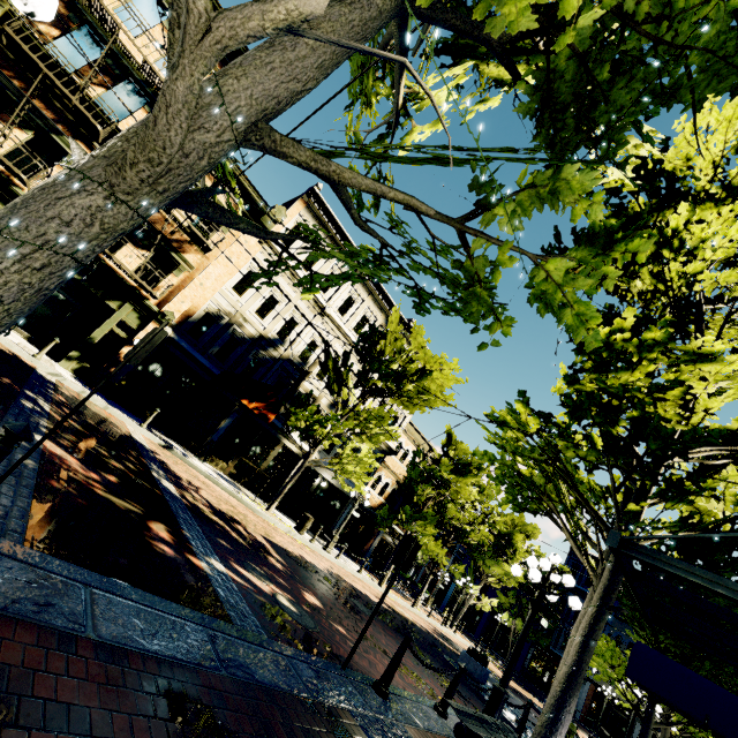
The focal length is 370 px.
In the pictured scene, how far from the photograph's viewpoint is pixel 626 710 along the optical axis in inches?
1267

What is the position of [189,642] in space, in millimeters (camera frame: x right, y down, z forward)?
(-1614, 2466, 3322)

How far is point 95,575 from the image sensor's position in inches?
128

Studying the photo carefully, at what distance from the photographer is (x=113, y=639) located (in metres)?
2.71

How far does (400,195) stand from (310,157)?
523mm

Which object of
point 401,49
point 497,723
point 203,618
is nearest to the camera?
point 401,49

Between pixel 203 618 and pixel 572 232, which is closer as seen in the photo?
pixel 203 618

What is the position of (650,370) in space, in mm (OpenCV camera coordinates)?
(4925, 30, 6445)

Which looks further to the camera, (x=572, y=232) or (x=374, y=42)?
(x=572, y=232)

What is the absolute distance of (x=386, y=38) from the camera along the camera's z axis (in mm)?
3156

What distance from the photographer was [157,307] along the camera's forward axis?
51.8ft

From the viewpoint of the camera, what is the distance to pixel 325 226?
20.8 metres

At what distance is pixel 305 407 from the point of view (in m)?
17.6

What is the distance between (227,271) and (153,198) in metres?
17.6

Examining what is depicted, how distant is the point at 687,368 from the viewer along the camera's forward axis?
20.2ft

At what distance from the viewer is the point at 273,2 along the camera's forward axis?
41.5 inches

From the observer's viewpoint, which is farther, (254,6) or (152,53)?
(152,53)

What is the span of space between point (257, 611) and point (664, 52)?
763 cm

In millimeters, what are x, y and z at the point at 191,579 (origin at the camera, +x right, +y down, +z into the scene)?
(-2389, 2840, 4980)

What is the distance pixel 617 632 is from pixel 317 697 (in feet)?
151

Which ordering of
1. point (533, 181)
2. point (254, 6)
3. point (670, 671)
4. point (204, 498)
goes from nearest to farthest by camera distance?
point (254, 6) < point (533, 181) < point (204, 498) < point (670, 671)

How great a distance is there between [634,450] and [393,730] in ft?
21.8

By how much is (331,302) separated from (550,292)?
1982cm
